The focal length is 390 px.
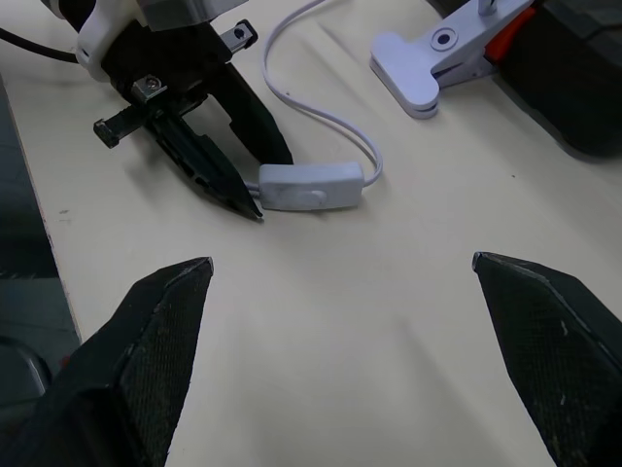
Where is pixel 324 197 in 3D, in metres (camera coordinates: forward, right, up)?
(0.213, 0.010, 0.020)

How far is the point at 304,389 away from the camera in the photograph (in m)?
0.18

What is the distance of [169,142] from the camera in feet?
0.66

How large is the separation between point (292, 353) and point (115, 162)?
153mm

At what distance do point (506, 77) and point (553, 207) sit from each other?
0.11 meters

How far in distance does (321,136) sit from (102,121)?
13.1 centimetres

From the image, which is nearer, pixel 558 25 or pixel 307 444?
pixel 307 444

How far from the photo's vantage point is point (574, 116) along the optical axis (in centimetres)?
25.9

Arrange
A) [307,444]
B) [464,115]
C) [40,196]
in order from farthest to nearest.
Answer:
[464,115]
[40,196]
[307,444]

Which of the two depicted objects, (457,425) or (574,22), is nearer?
(457,425)

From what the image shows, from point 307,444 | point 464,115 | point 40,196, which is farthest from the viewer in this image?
point 464,115

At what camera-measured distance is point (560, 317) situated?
0.224 feet

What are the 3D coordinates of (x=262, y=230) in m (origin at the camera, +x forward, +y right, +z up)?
(0.218, -0.024, 0.002)

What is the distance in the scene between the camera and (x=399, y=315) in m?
0.20

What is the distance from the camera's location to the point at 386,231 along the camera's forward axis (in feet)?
0.74

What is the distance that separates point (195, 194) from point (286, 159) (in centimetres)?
5.7

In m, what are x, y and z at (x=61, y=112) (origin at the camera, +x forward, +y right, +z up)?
(0.240, -0.155, 0.077)

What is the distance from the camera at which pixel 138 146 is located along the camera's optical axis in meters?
0.23

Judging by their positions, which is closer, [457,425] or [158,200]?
[457,425]

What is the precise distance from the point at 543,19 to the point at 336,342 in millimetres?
246

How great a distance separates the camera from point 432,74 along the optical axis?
276 millimetres

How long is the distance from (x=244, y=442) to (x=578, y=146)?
0.29 metres

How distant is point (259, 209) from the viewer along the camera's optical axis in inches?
8.77
